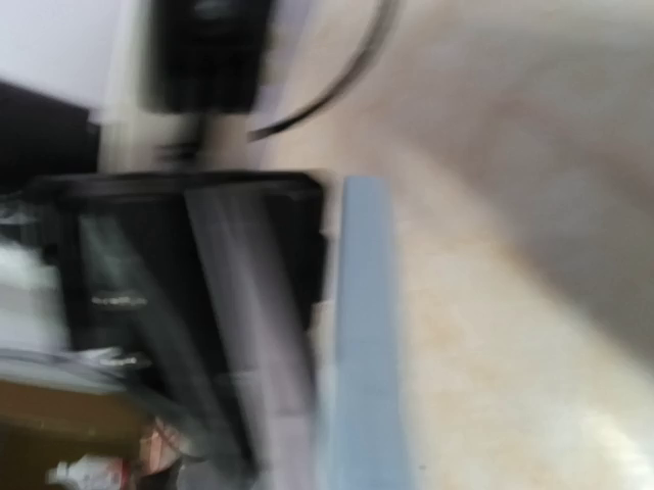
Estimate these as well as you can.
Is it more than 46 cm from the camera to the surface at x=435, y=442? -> no
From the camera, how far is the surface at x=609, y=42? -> ~17.5 cm
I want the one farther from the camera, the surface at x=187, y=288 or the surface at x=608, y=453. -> the surface at x=608, y=453
